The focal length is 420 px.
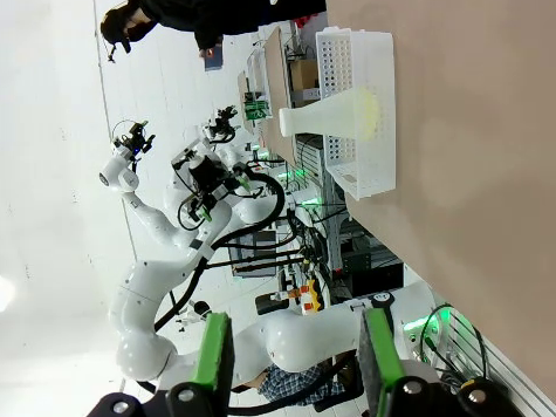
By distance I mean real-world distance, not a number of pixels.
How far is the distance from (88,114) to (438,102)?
432.5 cm

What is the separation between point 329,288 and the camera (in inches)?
79.80

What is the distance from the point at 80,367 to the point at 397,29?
4550 mm

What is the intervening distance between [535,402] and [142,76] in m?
4.31

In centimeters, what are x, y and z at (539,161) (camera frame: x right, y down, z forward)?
(25.1, -4.8, 35.5)

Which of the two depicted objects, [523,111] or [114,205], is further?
[114,205]

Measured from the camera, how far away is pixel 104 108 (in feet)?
13.58

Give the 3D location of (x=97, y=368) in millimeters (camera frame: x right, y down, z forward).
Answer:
(-1912, 1677, 3996)

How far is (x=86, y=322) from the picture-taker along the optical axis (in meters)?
4.79

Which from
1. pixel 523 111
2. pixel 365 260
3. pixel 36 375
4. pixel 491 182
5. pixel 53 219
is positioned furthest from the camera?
pixel 53 219

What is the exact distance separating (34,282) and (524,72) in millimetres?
5490

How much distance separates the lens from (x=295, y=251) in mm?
2661

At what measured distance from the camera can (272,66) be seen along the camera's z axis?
1875 millimetres

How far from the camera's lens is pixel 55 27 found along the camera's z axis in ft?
12.28

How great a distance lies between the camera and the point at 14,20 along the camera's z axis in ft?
11.86

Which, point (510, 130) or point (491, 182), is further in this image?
point (491, 182)

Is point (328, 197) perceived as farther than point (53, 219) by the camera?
No

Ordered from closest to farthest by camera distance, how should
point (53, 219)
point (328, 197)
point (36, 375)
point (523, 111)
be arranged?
1. point (523, 111)
2. point (328, 197)
3. point (36, 375)
4. point (53, 219)

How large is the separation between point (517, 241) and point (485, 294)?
4.11 inches

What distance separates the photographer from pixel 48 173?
4.26 meters

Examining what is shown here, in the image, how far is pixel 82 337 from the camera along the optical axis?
4.50 meters

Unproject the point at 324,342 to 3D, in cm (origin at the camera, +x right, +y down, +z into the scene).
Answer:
(9.8, 27.8, 85.0)

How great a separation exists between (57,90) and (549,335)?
4678 millimetres
